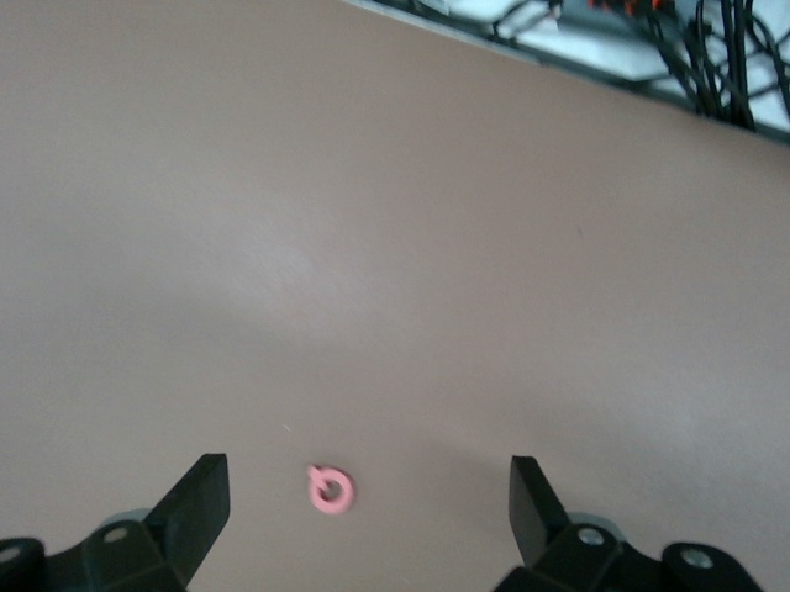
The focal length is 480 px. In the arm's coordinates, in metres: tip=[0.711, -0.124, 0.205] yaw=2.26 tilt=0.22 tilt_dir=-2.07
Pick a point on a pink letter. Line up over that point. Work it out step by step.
Pink letter: pixel (331, 490)
Going straight down, the gripper lands at: (409, 411)
Error right in the picture ≈ -0.062 m
Error up in the picture ≈ -0.060 m
Picture right, in the arm's axes = (cos(yaw), sin(yaw)) = (cos(2.26), sin(2.26)) = (-0.636, 0.772)
Picture up, in the arm's axes = (-sin(yaw), cos(yaw)) = (-0.772, -0.636)
Move = error right · picture right + error up · picture up = -0.062 · (-0.636, 0.772) + (-0.060) · (-0.772, -0.636) = (0.086, -0.010) m
New position = tip + move = (0.711, -0.124) + (0.086, -0.010) = (0.797, -0.134) m
Length of the move = √(0.086² + (-0.010)²) = 0.087 m
Lined up to begin with (within 0.02 m)? 0.087 ≥ 0.02, so no
